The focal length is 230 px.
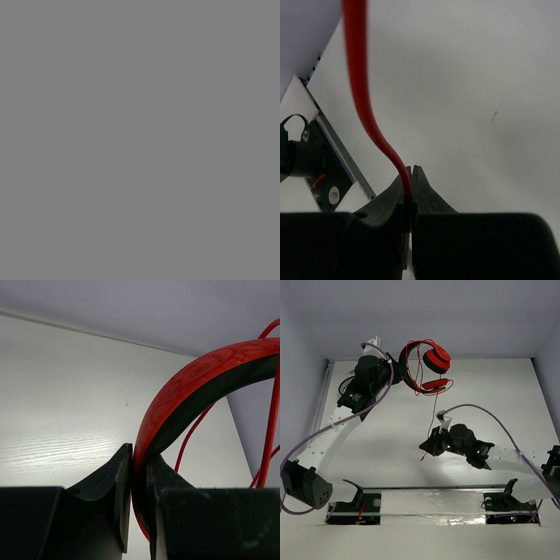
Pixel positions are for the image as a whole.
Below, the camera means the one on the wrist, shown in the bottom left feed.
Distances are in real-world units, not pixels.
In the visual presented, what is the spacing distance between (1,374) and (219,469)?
60.8 centimetres

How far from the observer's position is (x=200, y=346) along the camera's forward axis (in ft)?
2.562

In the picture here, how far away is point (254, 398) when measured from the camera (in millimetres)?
781

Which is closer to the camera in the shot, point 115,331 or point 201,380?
point 201,380

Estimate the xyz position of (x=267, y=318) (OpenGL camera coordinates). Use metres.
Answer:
(0.397, 0.317, -0.694)

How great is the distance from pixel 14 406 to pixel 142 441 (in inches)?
15.64

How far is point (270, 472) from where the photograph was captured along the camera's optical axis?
73.5 cm

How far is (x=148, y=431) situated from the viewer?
0.104m

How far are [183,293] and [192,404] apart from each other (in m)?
0.535

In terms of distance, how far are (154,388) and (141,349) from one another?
0.127 meters

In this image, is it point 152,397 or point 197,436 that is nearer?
point 152,397

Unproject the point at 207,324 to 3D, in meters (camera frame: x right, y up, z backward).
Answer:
(0.199, 0.282, -0.668)

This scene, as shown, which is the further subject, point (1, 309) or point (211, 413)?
point (211, 413)

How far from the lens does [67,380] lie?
1.657 feet

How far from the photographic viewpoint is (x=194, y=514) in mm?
31

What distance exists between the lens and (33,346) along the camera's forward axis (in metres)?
0.487

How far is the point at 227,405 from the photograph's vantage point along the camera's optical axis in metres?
0.833
